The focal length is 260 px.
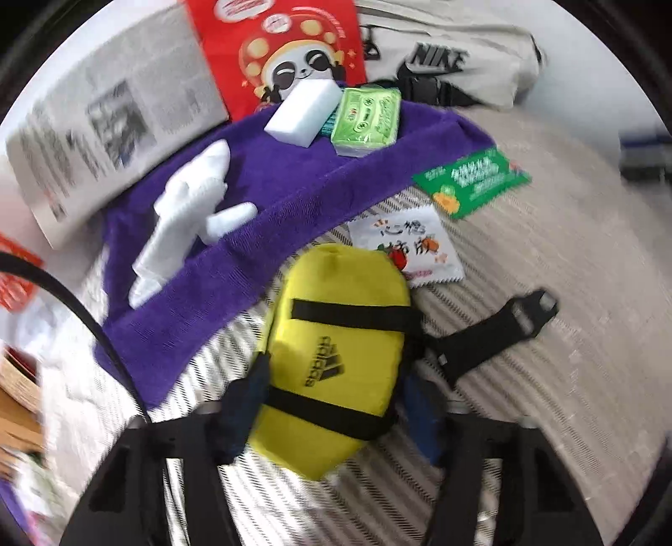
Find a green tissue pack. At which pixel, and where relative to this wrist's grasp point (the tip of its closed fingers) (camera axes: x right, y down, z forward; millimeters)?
[368, 120], offset (32, -187, 60)

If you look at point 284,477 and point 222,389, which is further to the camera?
point 222,389

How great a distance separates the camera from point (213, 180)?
0.570 ft

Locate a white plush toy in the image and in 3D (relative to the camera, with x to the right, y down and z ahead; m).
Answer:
[189,210], at (-0.104, -0.059, 0.161)

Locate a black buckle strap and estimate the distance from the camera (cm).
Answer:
(496, 336), 12.1 cm

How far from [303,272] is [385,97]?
193 mm

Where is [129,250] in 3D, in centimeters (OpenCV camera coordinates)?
(-18.8, -3.8, 18.3)

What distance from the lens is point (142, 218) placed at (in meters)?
0.218

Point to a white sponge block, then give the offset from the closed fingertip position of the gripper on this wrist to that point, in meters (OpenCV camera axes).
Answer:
(305, 114), offset (-0.027, -0.212, 0.082)

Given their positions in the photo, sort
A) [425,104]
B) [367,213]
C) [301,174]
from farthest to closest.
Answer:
[425,104]
[301,174]
[367,213]

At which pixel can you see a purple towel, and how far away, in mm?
(269, 210), 144 mm

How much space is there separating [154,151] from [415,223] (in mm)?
296

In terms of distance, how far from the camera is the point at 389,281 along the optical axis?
0.118m

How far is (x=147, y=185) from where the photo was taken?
22.4 cm

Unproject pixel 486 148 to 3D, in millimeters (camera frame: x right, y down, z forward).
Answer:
(160, -148, 202)

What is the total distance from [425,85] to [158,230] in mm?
383

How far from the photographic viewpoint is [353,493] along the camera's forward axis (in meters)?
0.095

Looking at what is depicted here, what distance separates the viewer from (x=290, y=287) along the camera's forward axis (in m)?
0.121

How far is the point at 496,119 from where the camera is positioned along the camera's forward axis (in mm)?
259

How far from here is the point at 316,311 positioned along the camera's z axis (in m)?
0.114

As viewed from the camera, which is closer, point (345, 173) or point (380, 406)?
point (380, 406)

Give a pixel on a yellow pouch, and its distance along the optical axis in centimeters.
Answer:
(336, 361), 10.6 centimeters

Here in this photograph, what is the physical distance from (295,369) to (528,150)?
34.4 centimetres
